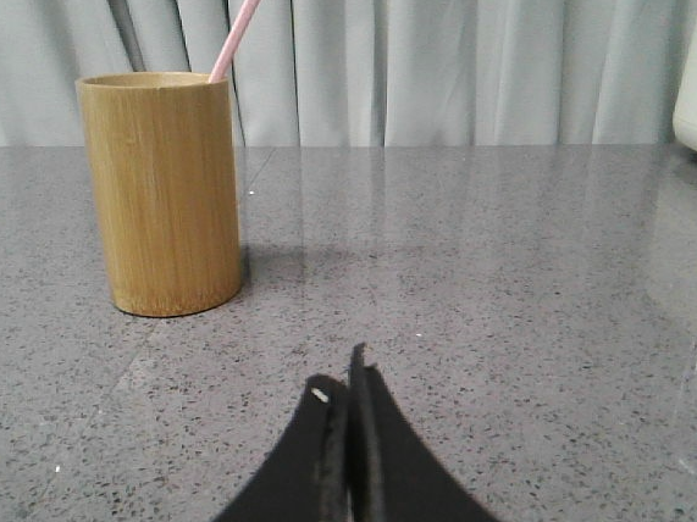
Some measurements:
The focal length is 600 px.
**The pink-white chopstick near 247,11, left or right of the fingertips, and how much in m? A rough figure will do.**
left by 0.05 m

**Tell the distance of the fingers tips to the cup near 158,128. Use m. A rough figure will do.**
0.23 m

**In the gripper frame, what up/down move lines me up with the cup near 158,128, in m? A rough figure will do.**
up by 0.02 m

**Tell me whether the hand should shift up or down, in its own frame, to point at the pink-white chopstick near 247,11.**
up

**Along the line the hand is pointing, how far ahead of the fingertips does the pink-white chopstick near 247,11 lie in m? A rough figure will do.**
0.26 m

